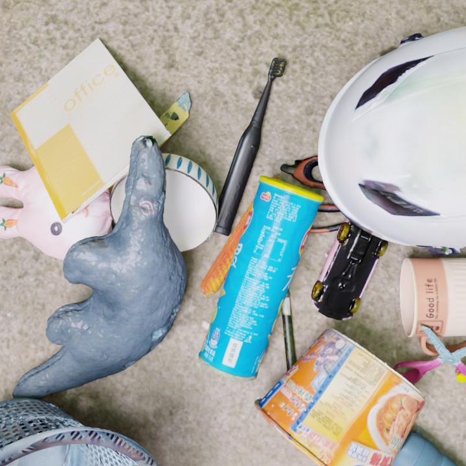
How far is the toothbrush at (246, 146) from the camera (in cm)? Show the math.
Edges: (277, 57), (219, 233)
Real size across the line of sight ≈ 21.2 cm
Size in pixels = √((277 − 219)² + (233 − 57)²) = 185 px
Focal length ≈ 590 px
Depth = focal length × real size / size in pixels = 590 × 21.2 / 185 = 67.6 cm
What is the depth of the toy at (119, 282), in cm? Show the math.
Edges: (147, 136), (48, 395)
Real size across the line of sight ≈ 29.7 cm
Size in pixels = √((147 − 48)² + (395 − 136)²) = 277 px
Depth = focal length × real size / size in pixels = 590 × 29.7 / 277 = 63.3 cm
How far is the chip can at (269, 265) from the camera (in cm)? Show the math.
Edges: (286, 182), (216, 369)
Real size across the line of sight ≈ 21.4 cm
Size in pixels = √((286 − 216)² + (369 − 182)²) = 200 px
Depth = focal length × real size / size in pixels = 590 × 21.4 / 200 = 63.1 cm
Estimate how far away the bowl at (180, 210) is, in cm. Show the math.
Edges: (109, 204), (217, 204)
Real size across the line of sight ≈ 12.0 cm
Size in pixels = 217 − 109 = 108 px
Depth = focal length × real size / size in pixels = 590 × 12.0 / 108 = 65.6 cm
